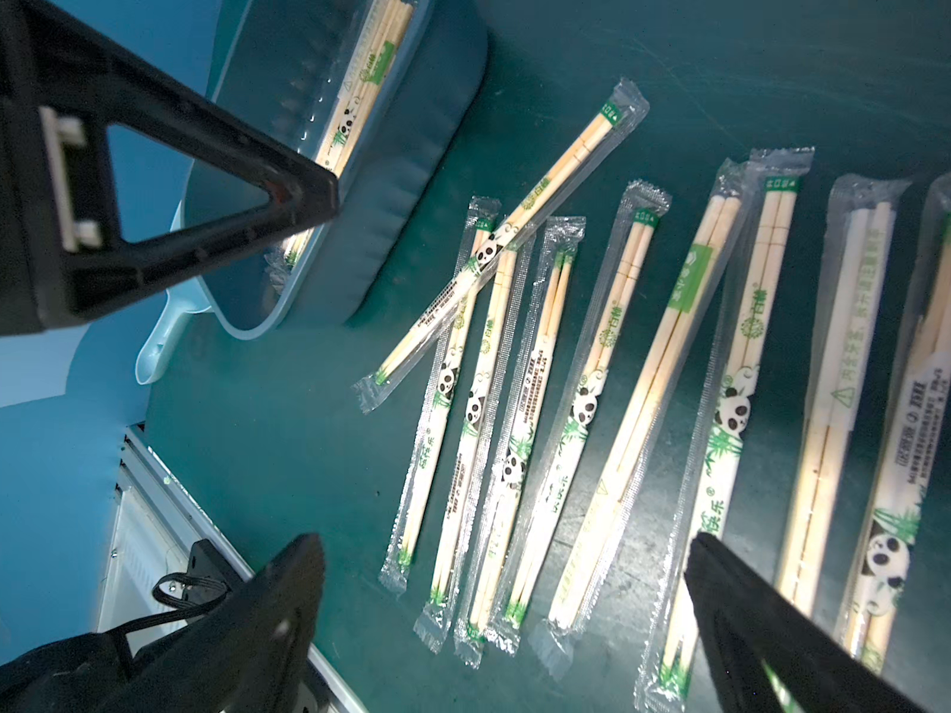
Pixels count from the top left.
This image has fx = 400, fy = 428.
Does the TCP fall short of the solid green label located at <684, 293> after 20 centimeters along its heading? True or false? False.
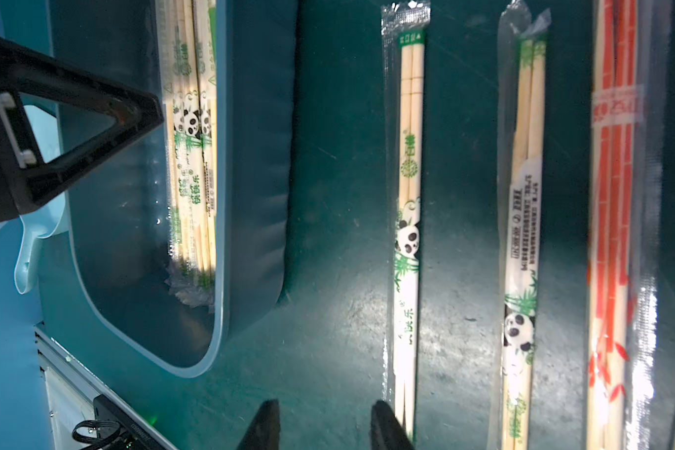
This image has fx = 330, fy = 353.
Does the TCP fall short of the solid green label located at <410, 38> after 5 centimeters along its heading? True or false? True.
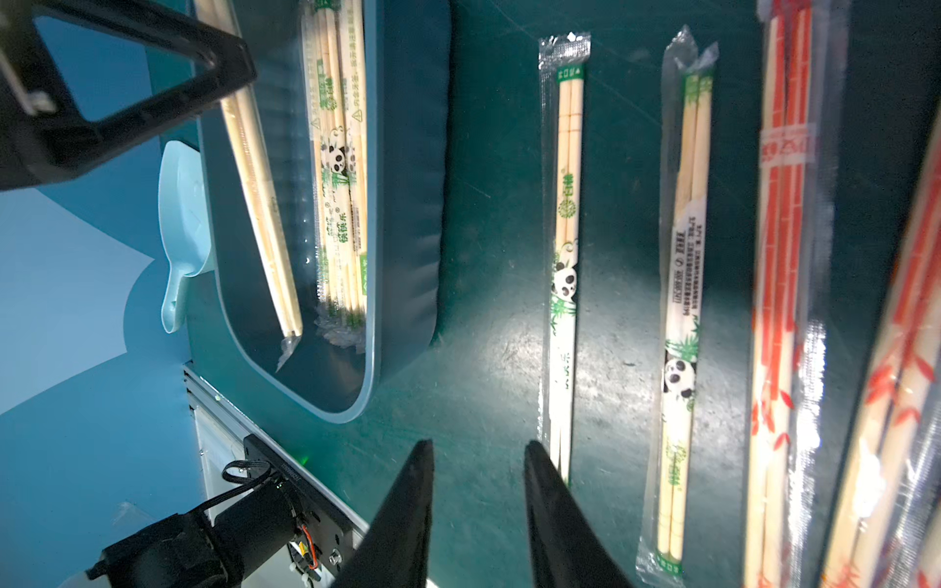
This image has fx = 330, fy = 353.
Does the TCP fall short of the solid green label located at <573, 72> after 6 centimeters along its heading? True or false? True.
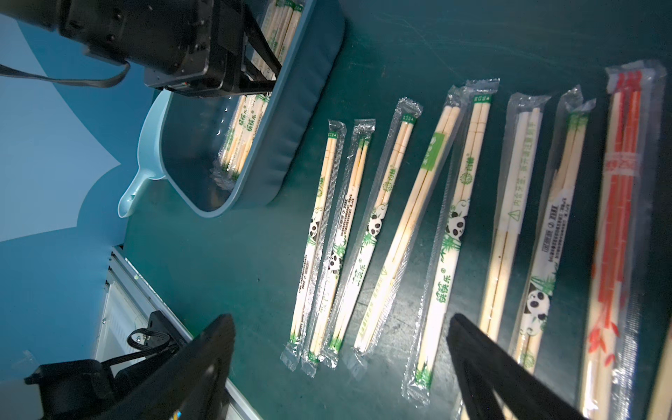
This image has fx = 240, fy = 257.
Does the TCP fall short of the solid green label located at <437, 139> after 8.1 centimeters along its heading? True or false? True.
